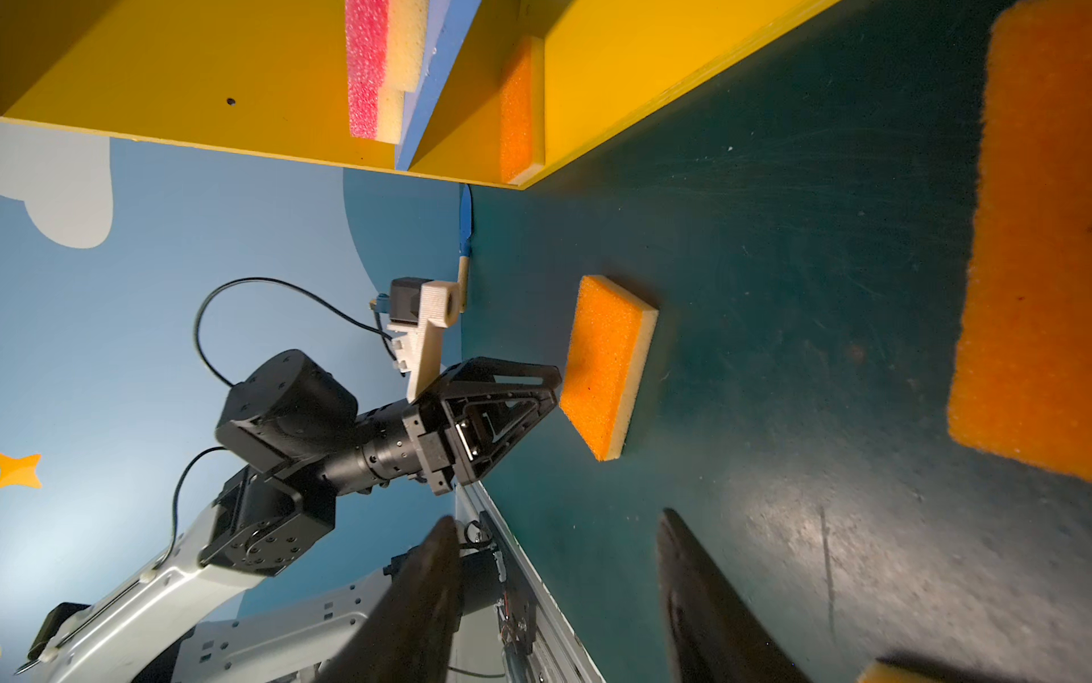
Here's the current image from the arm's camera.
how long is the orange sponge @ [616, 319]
Roughly 12.0 cm.
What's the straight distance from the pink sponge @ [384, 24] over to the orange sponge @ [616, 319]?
Roughly 20.9 cm.
